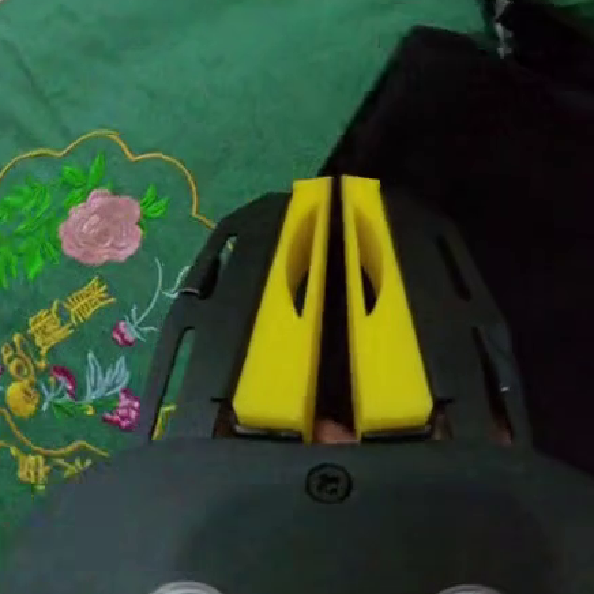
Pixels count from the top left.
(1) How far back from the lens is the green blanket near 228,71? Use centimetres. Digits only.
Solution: 28.9
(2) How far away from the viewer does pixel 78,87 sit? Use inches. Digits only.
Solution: 10.7
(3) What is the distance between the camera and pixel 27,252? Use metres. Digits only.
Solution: 0.254
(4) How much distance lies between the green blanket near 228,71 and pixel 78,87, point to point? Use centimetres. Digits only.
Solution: 13.7
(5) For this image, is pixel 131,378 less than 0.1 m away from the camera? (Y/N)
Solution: N
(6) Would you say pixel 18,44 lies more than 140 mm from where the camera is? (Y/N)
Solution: Y
